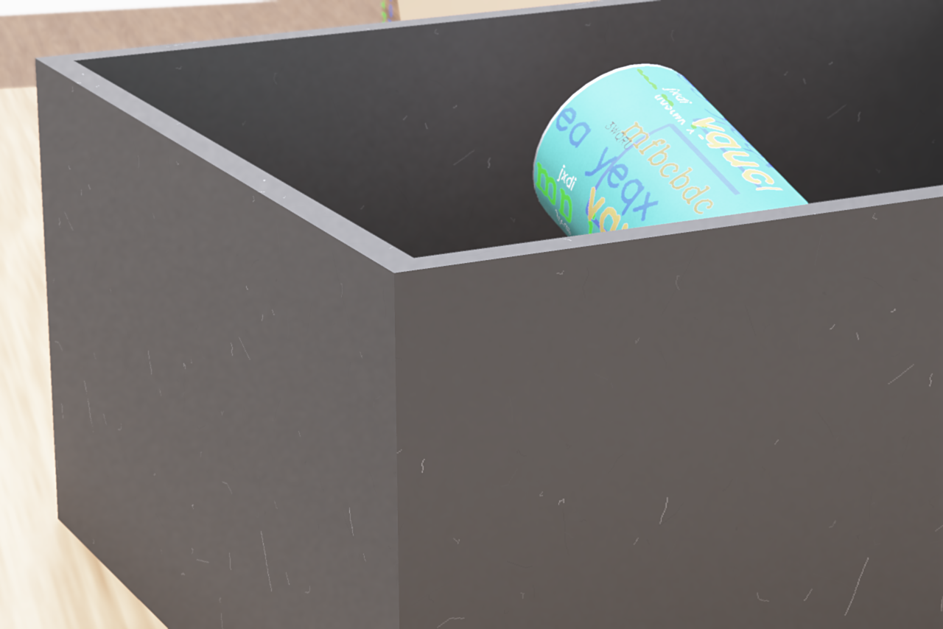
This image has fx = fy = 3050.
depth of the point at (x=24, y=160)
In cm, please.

161.5 cm

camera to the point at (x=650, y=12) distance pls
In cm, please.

114.4 cm

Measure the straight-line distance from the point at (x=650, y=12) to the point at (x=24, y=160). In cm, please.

56.1 cm

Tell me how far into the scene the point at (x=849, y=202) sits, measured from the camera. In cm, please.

85.9 cm

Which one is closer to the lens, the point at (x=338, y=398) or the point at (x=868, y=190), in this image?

the point at (x=338, y=398)

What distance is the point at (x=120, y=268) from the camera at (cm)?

99.9 cm

